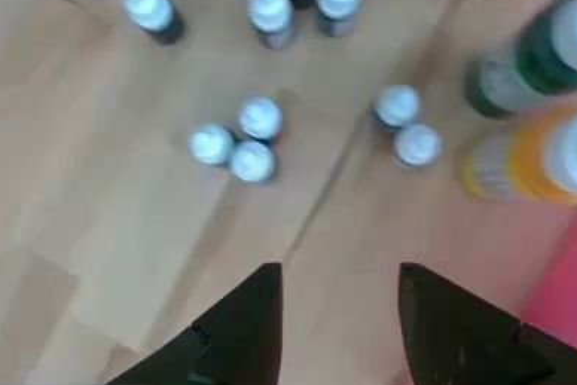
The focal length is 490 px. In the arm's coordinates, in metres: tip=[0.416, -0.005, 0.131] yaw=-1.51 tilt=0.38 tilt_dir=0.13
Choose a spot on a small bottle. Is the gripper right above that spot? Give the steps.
Small bottle: at (152, 11)
Spot straight below the gripper: (332, 250)
Offset right in the picture ≈ -0.078 m
Offset up in the picture ≈ 0.105 m
Picture right, in the arm's axes = (cos(yaw), sin(yaw)) = (cos(-1.51), sin(-1.51)) = (0.061, -0.998)
Picture up, in the arm's axes = (-sin(yaw), cos(yaw)) = (0.998, 0.061)
Move = offset right * picture right + offset up * picture up = -0.078 * (0.061, -0.998) + 0.105 * (0.998, 0.061) = (0.100, 0.084) m
Goal = tip + move = (0.416, -0.005) + (0.100, 0.084) = (0.516, 0.079) m
Length of the move = sqrt(0.100^2 + 0.084^2) = 0.131 m
Lined up (within 0.02 m)? 0.131 >= 0.02, so no
